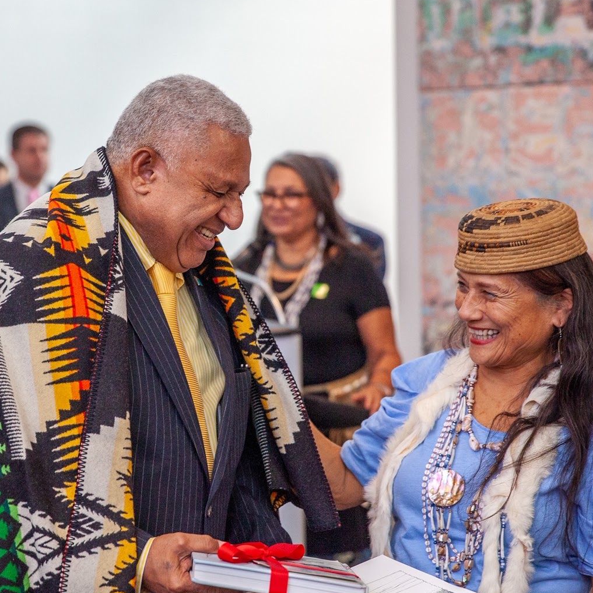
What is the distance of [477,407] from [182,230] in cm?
76

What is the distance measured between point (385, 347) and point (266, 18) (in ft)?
12.0

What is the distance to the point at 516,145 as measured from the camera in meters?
4.10

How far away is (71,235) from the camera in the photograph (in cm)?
172

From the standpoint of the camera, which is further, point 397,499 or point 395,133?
point 395,133

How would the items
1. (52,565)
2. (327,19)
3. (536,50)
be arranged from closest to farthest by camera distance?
(52,565), (536,50), (327,19)

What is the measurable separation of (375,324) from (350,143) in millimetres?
3079

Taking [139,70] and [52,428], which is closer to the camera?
[52,428]

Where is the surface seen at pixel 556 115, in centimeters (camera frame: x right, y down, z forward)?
(113, -78, 402)

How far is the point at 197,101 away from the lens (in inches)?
69.9

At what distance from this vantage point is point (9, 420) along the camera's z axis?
1.60 m

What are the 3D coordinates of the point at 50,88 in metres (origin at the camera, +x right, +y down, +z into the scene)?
(-1.99, -1.69, 7.59)

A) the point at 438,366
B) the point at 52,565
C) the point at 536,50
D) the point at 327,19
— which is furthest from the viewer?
the point at 327,19

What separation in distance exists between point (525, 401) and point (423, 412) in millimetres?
223

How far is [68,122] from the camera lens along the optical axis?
7559 millimetres

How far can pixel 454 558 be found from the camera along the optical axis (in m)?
1.91

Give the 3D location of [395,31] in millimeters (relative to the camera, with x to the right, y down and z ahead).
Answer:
(449, -1201, 4220)

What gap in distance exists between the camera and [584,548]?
6.02ft

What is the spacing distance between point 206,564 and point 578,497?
0.78 m

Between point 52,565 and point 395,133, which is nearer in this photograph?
point 52,565

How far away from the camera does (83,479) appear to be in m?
1.59

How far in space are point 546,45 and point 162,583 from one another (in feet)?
10.3

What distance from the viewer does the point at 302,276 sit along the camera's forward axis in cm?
412
